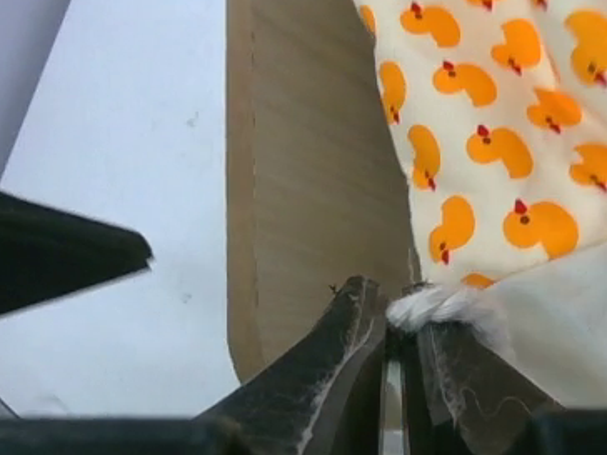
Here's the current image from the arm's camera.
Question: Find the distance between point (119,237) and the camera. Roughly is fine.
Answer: 24 centimeters

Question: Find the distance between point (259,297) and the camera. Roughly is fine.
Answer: 21 centimeters

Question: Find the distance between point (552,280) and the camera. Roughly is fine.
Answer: 17 centimeters

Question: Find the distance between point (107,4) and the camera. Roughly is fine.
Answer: 62 centimeters

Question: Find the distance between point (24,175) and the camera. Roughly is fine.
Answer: 65 centimeters

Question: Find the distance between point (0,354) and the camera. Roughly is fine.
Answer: 60 centimeters

